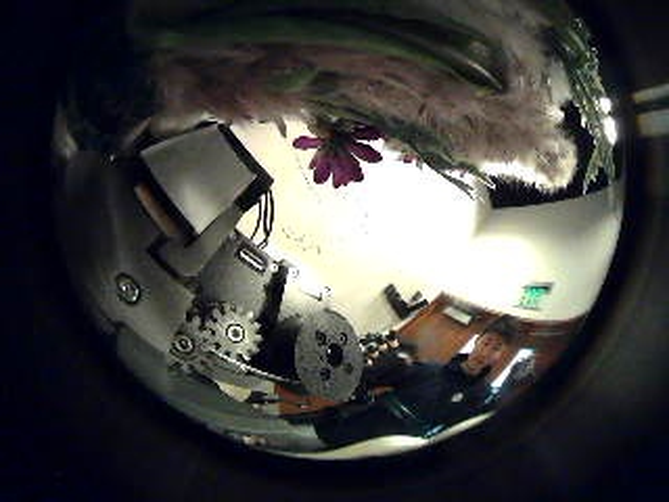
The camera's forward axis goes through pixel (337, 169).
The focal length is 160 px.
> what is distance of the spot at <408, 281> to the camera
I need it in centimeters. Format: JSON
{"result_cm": 106.0}
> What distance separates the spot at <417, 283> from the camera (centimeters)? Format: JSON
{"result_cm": 106.1}
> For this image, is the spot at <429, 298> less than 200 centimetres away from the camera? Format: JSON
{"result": true}
